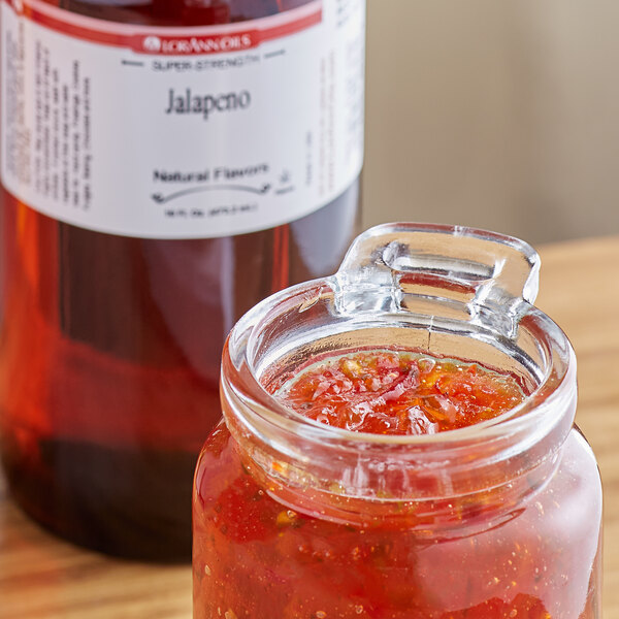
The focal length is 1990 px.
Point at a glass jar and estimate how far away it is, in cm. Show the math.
Location: (400, 487)
Edge pixels: (196, 617), (549, 320)
Size in the image = √((549 - 196)² + (617 - 320)²) = 461 px
Real size ≈ 7.2 cm
Distance = focal length × real size / size in the image = 1990 × 7.2 / 461 = 31.1 cm
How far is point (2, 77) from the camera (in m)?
0.44
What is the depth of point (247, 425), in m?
0.31
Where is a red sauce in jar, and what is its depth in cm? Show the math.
Location: (383, 555)
Edge pixels: (194, 512), (596, 524)
Size in the image = √((596 - 194)² + (524 - 512)²) = 402 px
Real size ≈ 6.3 cm
Distance = focal length × real size / size in the image = 1990 × 6.3 / 402 = 31.2 cm
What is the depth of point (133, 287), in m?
0.43
